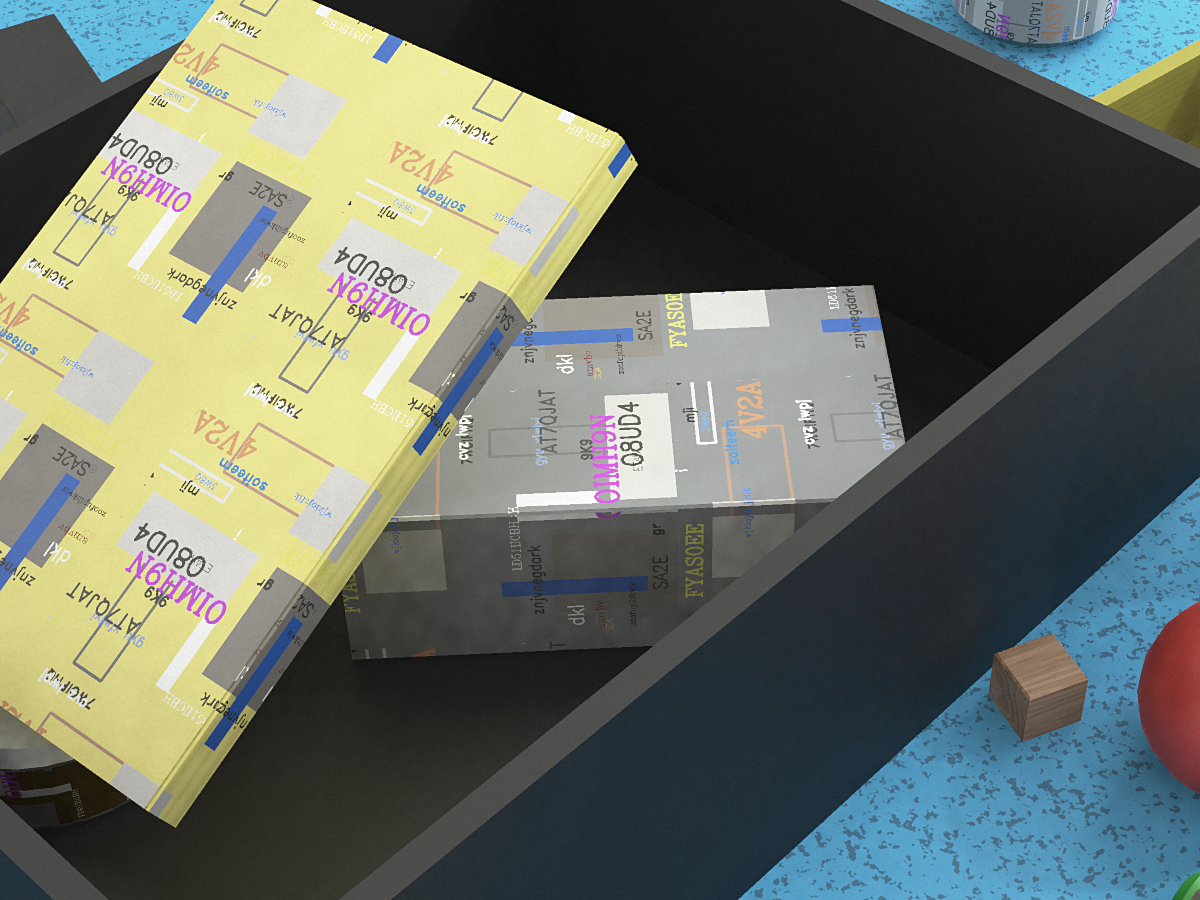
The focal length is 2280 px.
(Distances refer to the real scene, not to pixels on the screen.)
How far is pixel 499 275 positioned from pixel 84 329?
5.03 inches

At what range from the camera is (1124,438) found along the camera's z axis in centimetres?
68.6

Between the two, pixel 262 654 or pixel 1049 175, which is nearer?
pixel 262 654

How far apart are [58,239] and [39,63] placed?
183 mm

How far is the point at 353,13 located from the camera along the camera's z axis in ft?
2.564

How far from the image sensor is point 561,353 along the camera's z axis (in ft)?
2.329

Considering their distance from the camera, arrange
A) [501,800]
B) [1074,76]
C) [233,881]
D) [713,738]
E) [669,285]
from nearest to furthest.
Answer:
1. [501,800]
2. [713,738]
3. [233,881]
4. [669,285]
5. [1074,76]

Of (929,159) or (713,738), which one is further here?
(929,159)

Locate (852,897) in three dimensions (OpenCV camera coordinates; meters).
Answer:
(0.070, 0.125, 0.635)

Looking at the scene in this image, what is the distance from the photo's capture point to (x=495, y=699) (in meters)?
0.687

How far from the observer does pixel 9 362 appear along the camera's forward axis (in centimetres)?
65.9

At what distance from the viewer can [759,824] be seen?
0.622 metres

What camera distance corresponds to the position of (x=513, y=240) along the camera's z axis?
620mm

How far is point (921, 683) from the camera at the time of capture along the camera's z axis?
66.0 cm

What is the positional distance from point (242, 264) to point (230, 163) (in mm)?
36

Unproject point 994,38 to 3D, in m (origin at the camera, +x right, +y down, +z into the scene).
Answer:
(0.163, -0.170, 0.943)

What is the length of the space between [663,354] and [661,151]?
17.3 centimetres
